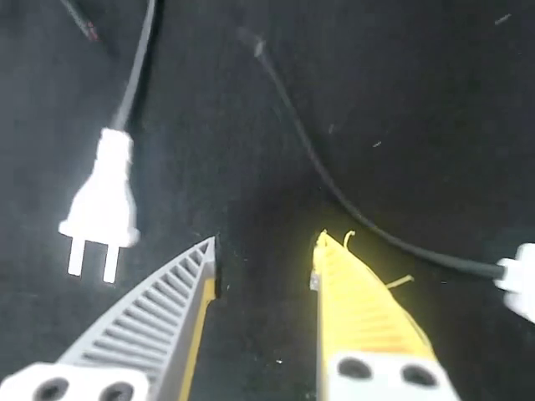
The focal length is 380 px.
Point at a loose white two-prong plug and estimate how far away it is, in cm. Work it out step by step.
Position in the image: (100, 205)
Opposite edges: (76, 193), (135, 219)
Size in pixels = √((135 - 76)² + (219 - 193)²) = 64 px
True size ≈ 2.2 cm
Distance = focal length × true size / size in pixels = 380 × 2.2 / 64 = 13.1 cm
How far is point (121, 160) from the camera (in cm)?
13.8
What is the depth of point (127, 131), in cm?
14.4
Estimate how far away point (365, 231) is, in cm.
14.8
